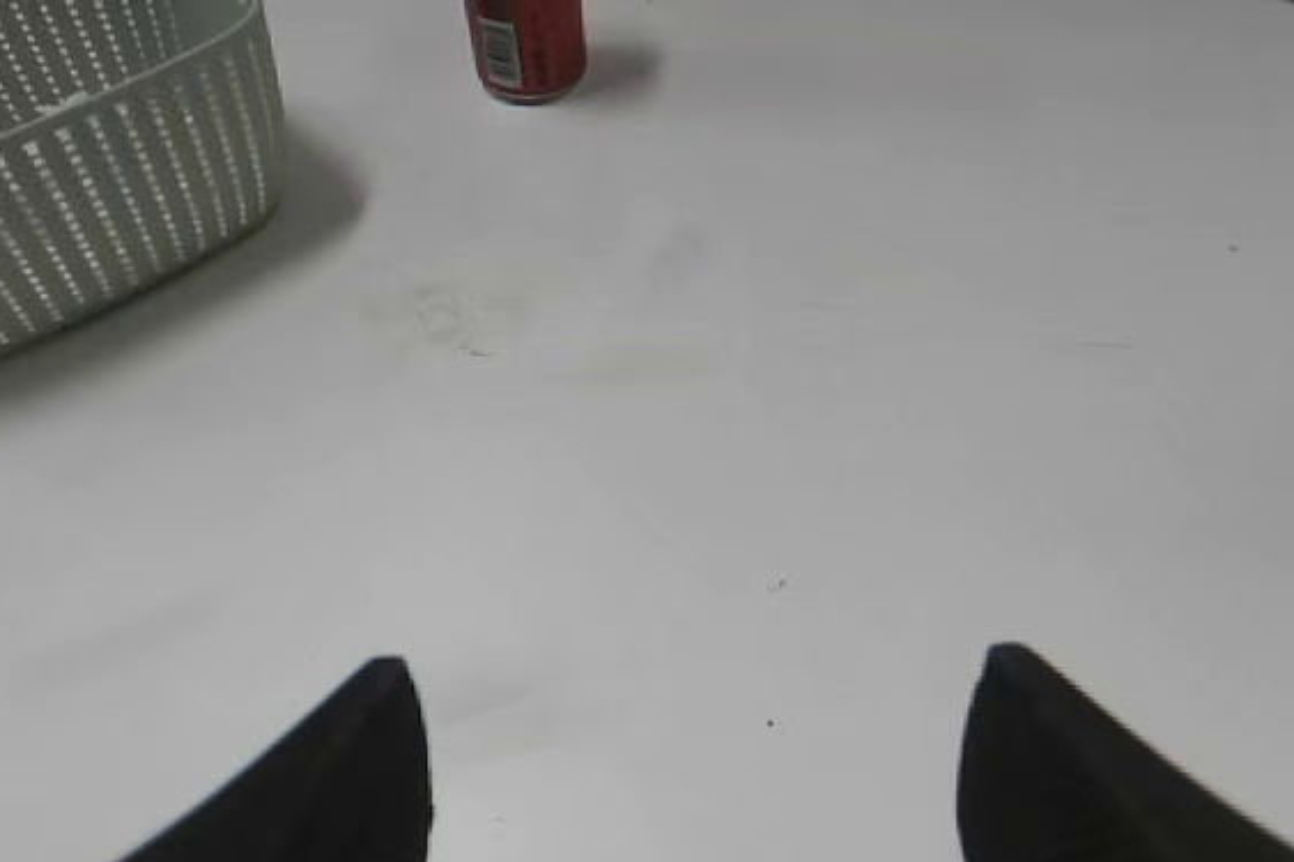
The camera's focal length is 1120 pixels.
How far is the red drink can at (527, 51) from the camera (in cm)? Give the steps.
Real size ~ 5.4 cm
Edge pixels: (474, 51), (584, 51)
Size in pixels = 584 - 474 = 110 px
Distance = focal length * real size / size in pixels = 1120 * 5.4 / 110 = 55.0 cm
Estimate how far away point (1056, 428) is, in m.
0.433
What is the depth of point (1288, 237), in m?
0.502
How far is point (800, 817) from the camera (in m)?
0.337
